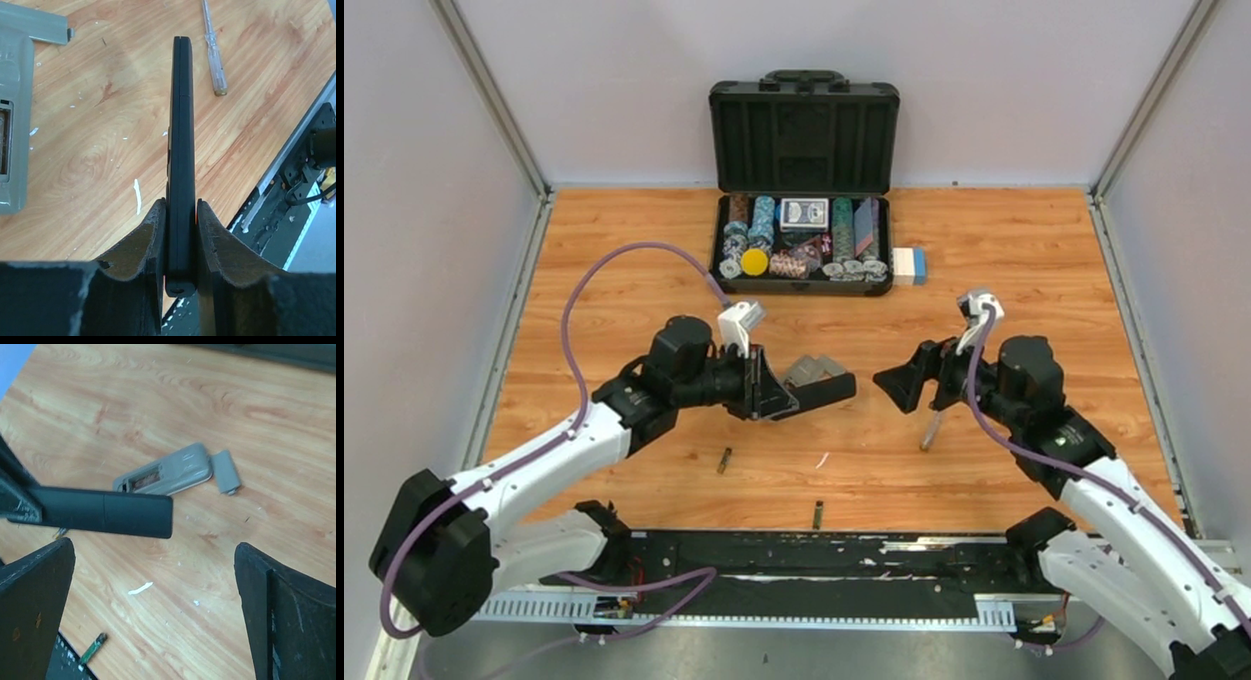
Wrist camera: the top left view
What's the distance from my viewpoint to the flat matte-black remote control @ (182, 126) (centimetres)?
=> Approximately 14.9cm
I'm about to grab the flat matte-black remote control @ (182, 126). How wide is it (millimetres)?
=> Approximately 12mm
